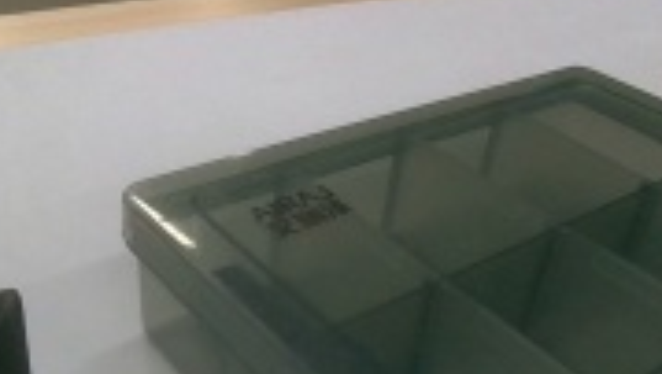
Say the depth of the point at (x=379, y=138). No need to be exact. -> 26cm
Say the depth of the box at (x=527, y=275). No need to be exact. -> 21cm
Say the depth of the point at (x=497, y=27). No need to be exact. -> 49cm
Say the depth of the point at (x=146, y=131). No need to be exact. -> 33cm
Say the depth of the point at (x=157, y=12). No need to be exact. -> 51cm
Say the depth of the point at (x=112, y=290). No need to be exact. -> 24cm
